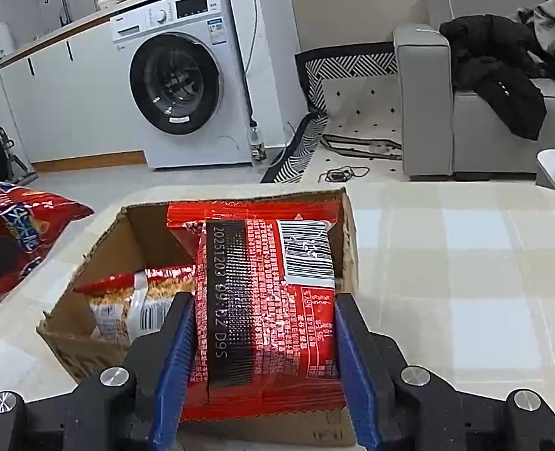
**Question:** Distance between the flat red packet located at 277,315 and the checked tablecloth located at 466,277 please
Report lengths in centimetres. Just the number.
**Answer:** 32.4

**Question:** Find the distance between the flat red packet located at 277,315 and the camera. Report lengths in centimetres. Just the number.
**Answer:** 11.0

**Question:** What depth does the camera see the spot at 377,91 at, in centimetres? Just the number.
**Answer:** 208.6

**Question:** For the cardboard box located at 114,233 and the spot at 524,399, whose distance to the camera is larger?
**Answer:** cardboard box located at 114,233

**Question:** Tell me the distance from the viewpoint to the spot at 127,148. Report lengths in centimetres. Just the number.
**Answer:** 225.0

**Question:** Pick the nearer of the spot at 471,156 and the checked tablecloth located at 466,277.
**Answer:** checked tablecloth located at 466,277

